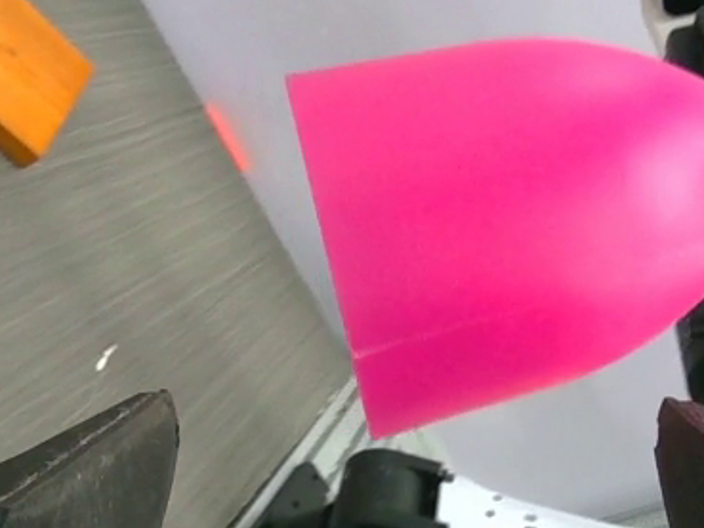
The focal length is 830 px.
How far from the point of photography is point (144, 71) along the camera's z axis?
0.762 metres

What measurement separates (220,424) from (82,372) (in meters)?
0.127

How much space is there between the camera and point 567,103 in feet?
0.527

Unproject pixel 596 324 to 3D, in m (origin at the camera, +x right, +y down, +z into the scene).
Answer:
(0.050, 0.012, 0.163)

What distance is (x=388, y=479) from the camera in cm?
55.6

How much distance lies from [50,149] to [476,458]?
53.5 cm

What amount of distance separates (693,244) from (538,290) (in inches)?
1.45

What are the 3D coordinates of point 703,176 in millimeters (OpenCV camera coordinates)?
(72, -18, 165)

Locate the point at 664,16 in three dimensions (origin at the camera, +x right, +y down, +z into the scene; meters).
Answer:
(0.133, -0.105, 0.344)

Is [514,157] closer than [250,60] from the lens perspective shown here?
Yes

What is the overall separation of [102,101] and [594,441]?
0.576 meters

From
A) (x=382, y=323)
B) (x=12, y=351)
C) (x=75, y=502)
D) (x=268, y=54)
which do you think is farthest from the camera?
(x=268, y=54)

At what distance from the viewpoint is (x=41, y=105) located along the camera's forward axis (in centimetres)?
60.2

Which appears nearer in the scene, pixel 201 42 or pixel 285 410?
pixel 285 410

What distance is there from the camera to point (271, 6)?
797mm

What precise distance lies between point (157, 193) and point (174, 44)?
8.07 inches

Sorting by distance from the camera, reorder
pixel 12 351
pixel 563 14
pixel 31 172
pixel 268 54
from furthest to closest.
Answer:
1. pixel 268 54
2. pixel 563 14
3. pixel 31 172
4. pixel 12 351

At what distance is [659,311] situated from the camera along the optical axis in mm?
169

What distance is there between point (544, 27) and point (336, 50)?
0.195 meters

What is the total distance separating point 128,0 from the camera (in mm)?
791

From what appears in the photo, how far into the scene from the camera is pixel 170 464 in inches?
5.87

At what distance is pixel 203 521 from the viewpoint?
23.20 inches
